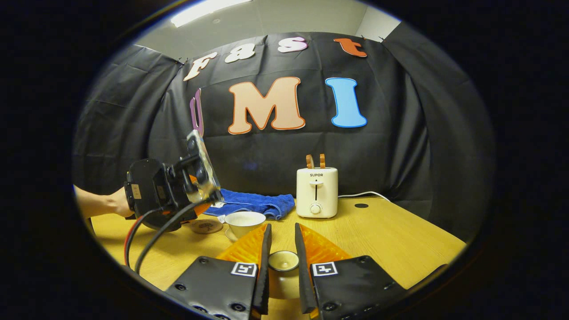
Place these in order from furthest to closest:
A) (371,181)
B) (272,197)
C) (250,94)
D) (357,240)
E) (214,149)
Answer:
(214,149) > (250,94) > (371,181) > (272,197) > (357,240)

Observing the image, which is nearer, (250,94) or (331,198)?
(331,198)

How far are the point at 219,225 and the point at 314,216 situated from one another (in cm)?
27.9

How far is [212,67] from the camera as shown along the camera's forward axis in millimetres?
710

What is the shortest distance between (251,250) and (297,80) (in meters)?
0.752

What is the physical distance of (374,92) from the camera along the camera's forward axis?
0.526 m

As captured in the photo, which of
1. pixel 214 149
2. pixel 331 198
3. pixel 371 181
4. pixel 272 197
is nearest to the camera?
pixel 331 198

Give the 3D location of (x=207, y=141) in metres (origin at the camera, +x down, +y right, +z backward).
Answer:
(-0.142, -0.437, -0.710)

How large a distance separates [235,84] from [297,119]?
1.471ft

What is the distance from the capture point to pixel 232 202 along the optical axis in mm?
489

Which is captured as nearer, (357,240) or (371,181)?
(357,240)

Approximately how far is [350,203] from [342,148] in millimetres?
270

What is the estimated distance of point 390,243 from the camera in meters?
0.195

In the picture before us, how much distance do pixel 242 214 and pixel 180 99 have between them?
111.2 centimetres

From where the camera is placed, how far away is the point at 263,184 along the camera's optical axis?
2.249 ft

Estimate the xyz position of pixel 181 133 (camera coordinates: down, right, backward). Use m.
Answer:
(-0.244, -0.726, -0.783)

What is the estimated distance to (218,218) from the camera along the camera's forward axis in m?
0.386

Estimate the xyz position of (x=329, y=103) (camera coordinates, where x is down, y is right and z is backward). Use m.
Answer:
(-0.315, 0.206, -0.581)

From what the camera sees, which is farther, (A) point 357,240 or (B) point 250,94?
(B) point 250,94

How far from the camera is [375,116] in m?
0.534

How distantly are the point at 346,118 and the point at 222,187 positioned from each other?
76.9 cm

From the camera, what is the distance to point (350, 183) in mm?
595

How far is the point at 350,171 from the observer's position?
0.588 meters
